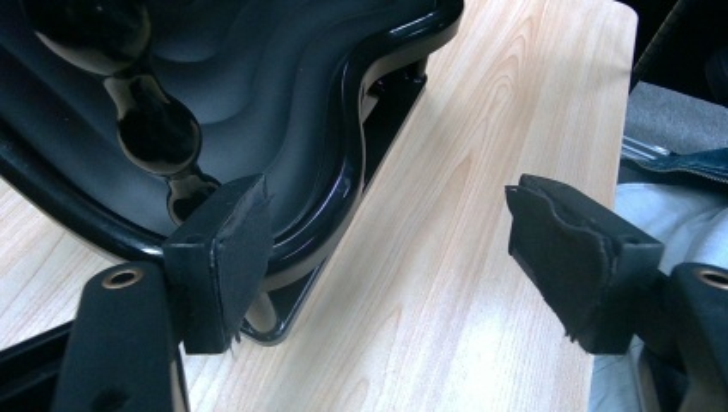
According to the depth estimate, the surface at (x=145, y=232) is 0.128 m from the camera.
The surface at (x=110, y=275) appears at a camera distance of 0.071 m.
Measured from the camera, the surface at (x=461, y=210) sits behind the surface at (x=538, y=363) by 0.053 m.
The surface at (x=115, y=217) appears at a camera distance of 0.126 m.
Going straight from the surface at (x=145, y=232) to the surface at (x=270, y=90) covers 0.089 m.
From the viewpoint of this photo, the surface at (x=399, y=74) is 0.342 m away.
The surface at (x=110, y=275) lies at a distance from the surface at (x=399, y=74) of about 0.313 m.
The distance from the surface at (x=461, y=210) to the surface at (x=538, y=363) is 0.114 m.
